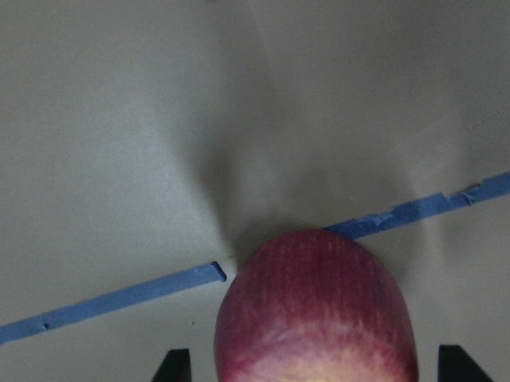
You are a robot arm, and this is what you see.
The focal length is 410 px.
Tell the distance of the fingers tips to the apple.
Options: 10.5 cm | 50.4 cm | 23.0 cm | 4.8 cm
4.8 cm
